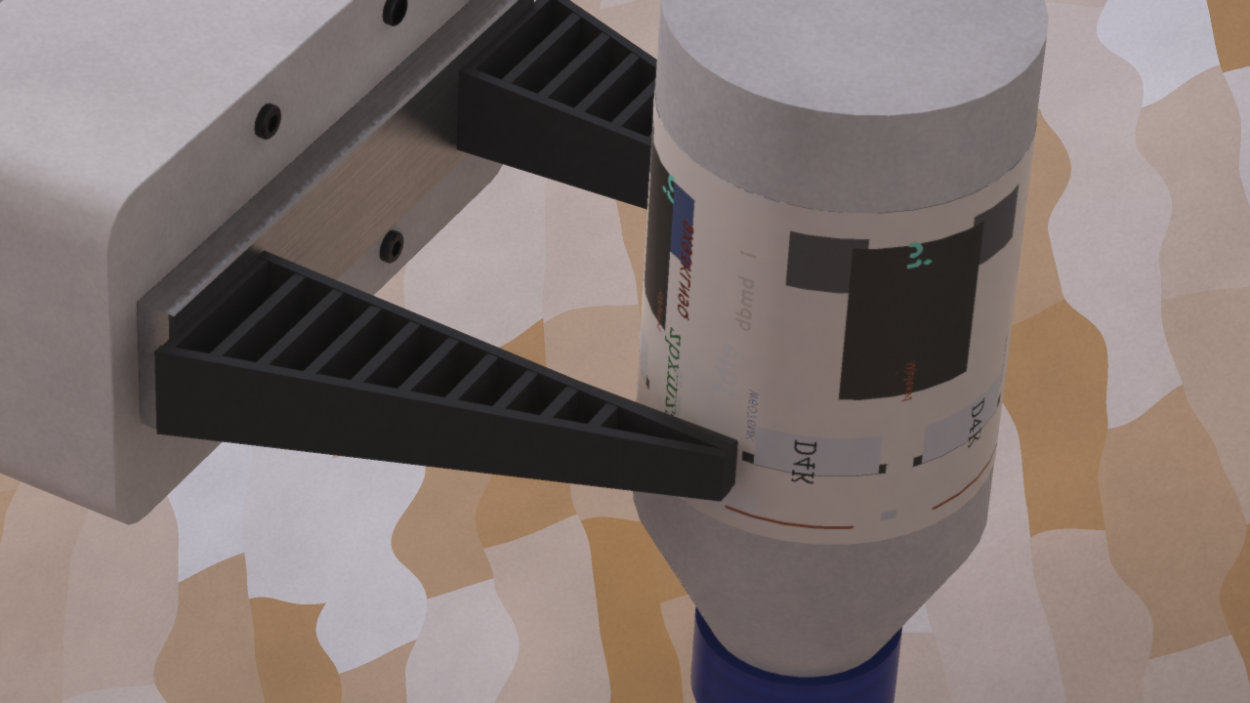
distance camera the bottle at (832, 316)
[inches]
The distance from the camera to the bottle at (832, 316) is 22.1 inches.
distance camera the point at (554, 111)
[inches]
The distance from the camera to the point at (554, 111) is 25.0 inches.
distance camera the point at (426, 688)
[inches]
The distance from the camera to the point at (426, 688) is 32.6 inches.
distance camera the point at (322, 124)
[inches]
The distance from the camera to the point at (322, 124) is 24.4 inches.
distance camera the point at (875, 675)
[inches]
The distance from the camera to the point at (875, 675) is 24.4 inches.
